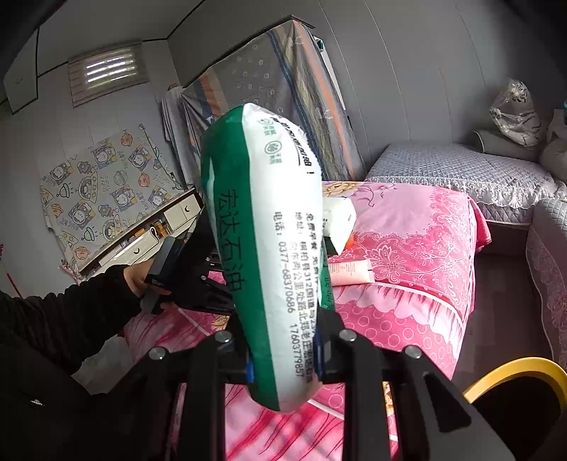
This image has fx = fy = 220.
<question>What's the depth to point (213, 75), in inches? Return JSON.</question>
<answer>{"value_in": 58.3}</answer>
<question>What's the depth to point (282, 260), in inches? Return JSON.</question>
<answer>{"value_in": 3.1}</answer>
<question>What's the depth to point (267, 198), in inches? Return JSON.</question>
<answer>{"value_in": 3.0}</answer>
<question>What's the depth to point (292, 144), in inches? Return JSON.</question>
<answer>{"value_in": 3.2}</answer>
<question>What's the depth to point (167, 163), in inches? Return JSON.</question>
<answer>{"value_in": 93.9}</answer>
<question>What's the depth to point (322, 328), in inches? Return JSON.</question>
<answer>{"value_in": 3.4}</answer>
